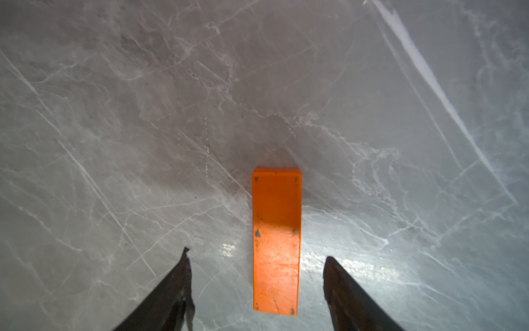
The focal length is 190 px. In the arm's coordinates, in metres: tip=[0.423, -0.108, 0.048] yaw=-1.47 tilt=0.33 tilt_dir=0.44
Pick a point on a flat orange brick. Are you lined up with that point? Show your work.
Flat orange brick: at (276, 241)
Where the gripper would land: (261, 248)
Gap right in the image ≈ 0.008 m
Gap up in the image ≈ 0.004 m
Image right, in the arm's axes = (cos(yaw), sin(yaw)) = (cos(-1.47), sin(-1.47)) = (0.101, -0.995)
Image up, in the arm's axes = (-sin(yaw), cos(yaw)) = (0.995, 0.101)
Move = gap right × image right + gap up × image up = 0.008 × (0.101, -0.995) + 0.004 × (0.995, 0.101) = (0.005, -0.008) m
Target = tip + move = (0.423, -0.108) + (0.005, -0.008) = (0.428, -0.116) m
Length of the move = √(0.005² + (-0.008)²) = 0.009 m
Lined up (within 0.02 m)? 0.009 < 0.02, so yes
